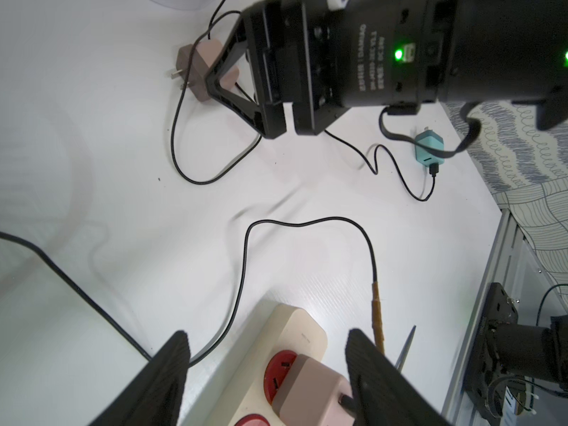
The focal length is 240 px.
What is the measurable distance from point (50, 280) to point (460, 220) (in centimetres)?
53.1

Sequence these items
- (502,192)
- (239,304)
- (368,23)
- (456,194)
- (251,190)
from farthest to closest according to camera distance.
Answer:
(502,192), (456,194), (251,190), (239,304), (368,23)

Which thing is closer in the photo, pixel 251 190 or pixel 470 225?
pixel 251 190

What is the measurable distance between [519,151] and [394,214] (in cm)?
34.9

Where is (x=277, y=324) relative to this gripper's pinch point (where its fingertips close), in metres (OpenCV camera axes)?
(0.000, 0.036, 0.100)

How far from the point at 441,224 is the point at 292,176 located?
0.28m

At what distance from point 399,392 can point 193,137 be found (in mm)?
212

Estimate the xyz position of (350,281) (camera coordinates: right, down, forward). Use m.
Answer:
(0.073, 0.070, 0.270)

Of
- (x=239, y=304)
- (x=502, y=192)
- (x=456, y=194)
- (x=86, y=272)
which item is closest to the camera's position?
(x=86, y=272)

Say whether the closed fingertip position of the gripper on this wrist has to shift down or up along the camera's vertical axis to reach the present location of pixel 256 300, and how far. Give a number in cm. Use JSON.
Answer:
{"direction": "down", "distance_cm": 2.3}

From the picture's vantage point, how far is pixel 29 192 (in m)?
0.14

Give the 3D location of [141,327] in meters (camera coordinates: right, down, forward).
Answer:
(-0.100, 0.075, 0.161)

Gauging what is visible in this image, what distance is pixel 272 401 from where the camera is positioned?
0.550ft

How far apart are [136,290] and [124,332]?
1.00 inches

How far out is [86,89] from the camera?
0.564ft

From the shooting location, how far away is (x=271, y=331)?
0.19m

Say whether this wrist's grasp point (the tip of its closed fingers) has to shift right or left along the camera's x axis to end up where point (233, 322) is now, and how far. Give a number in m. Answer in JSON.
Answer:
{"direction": "left", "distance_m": 0.036}

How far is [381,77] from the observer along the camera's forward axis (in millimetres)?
130

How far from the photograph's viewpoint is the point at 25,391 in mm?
127

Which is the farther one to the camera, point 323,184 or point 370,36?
point 323,184

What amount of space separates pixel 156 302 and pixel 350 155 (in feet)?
0.87

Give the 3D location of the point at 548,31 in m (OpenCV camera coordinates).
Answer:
(0.104, -0.068, 0.100)

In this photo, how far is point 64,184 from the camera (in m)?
0.15

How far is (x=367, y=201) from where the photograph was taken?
31.4cm

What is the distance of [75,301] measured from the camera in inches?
5.72

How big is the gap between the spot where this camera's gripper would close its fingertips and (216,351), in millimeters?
112
